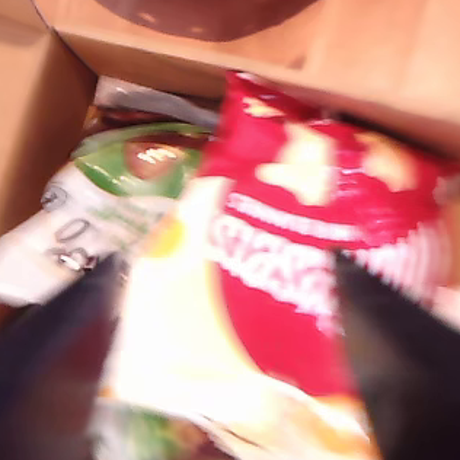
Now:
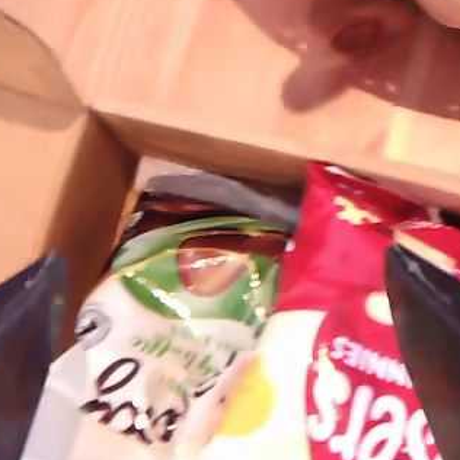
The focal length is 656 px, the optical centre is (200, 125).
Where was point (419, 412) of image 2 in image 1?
[292, 247]
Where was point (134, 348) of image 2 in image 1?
[86, 213]
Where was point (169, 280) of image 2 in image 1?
[117, 166]
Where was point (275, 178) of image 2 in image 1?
[209, 90]
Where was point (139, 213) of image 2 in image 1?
[96, 119]
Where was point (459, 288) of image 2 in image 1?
on the gripper
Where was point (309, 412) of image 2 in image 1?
[209, 242]
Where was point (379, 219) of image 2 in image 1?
[278, 114]
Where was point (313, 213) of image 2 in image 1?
[227, 109]
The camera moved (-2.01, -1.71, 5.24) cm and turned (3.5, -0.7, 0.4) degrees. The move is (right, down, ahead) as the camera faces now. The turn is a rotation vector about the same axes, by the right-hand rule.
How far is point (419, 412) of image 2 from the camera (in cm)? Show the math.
Match in image 1: (292, 247)
Lens distortion: small
With the camera's turn undone = (292, 247) rotated by (-3.5, 0.7, -0.4) degrees = (302, 289)
Shift in y = 289 - 412 = -123 px
Pixels from centre = 289 - 125 = 164 px
Depth = (focal length × move down - pixels from centre × move ahead) / shift = (656 × (-1.71) - 164 × 5.24) / (-123) = (-1121.76 - 859.36) / (-123) = -1981.12 / (-123) = 16.1 cm
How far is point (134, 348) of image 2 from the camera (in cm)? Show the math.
Match in image 1: (86, 213)
Lens distortion: small
With the camera's turn undone = (86, 213) rotated by (-3.5, 0.7, -0.4) degrees = (94, 255)
Shift in y = 255 - 348 = -93 px
Pixels from centre = 255 - 125 = 130 px
Depth = (focal length × move down - pixels from centre × move ahead) / shift = (656 × (-1.71) - 130 × 5.24) / (-93) = (-1121.76 - 681.2) / (-93) = -1802.96 / (-93) = 19.4 cm
